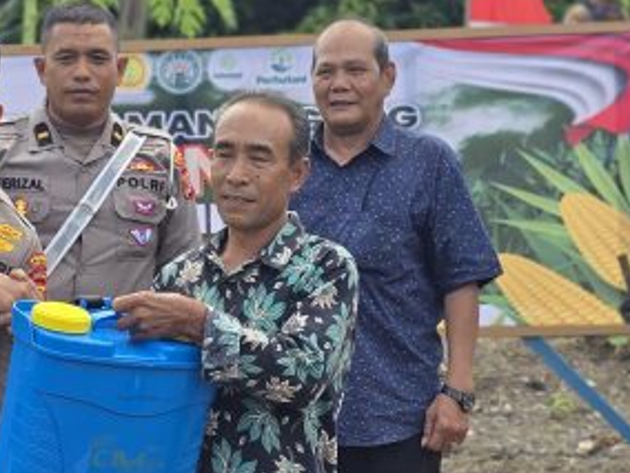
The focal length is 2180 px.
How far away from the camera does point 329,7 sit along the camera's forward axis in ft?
57.3

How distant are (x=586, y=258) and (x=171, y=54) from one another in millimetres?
1556

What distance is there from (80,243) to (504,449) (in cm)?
511

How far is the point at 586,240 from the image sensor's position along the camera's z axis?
24.2 feet

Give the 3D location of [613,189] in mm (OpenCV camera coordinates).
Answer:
(1000, -156, 7388)

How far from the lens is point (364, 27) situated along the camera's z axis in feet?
15.7

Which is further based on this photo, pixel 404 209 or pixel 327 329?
pixel 404 209

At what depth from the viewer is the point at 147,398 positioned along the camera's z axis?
12.1 feet

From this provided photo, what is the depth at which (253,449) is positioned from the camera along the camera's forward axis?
396 centimetres

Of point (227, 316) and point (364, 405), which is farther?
point (364, 405)

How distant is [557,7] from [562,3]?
2.0 inches

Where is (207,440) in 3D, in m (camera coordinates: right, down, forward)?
(-0.20, 0.37, 3.99)

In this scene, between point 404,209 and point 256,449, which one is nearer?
point 256,449

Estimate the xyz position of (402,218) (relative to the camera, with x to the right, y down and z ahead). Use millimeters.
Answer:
(192, -39, 4816)

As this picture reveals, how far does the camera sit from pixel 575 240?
290 inches

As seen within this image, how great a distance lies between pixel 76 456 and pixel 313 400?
482 millimetres

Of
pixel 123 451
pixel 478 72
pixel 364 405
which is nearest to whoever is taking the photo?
pixel 123 451

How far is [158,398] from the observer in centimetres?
371

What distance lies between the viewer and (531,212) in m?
7.38

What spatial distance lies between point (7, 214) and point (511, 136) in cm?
328

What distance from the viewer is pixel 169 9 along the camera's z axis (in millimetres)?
11178

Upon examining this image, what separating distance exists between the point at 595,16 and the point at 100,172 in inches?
422

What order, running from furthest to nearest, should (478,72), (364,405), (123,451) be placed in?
(478,72)
(364,405)
(123,451)
